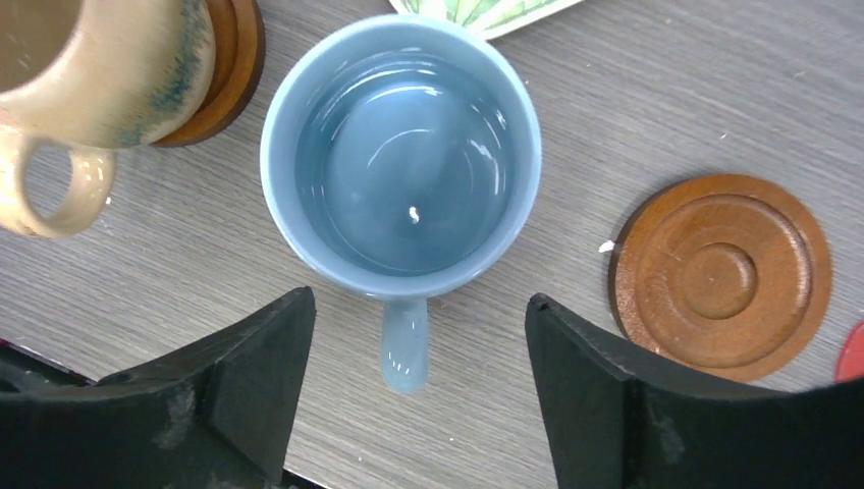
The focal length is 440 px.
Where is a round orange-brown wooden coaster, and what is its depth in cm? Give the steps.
Position in the image: (721, 269)
Edges: (619, 237), (826, 306)
Size in pixels = √((826 - 619)² + (306 - 237)²) = 218 px
Real size ≈ 11.1 cm
Depth = focal length × real size / size in pixels = 440 × 11.1 / 218 = 22.4 cm
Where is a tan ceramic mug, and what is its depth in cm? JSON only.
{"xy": [106, 60], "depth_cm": 14.9}
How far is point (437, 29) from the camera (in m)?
0.137
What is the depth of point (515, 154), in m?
0.151
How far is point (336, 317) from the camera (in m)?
0.243
